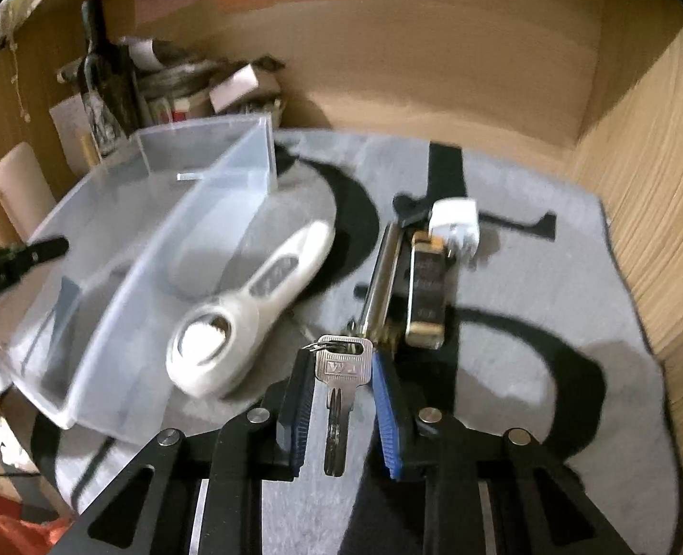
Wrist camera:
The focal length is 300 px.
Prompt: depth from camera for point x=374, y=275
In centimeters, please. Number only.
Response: 18.4

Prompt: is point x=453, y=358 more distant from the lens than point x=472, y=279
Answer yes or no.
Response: No.

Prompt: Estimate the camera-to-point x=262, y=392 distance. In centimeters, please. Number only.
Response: 14.6

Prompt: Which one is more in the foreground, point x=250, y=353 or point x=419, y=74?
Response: point x=250, y=353

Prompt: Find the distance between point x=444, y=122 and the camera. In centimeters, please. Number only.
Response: 34.9

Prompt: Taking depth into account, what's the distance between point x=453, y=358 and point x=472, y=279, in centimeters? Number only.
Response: 6.7

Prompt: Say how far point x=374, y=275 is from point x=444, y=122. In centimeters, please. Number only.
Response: 29.5

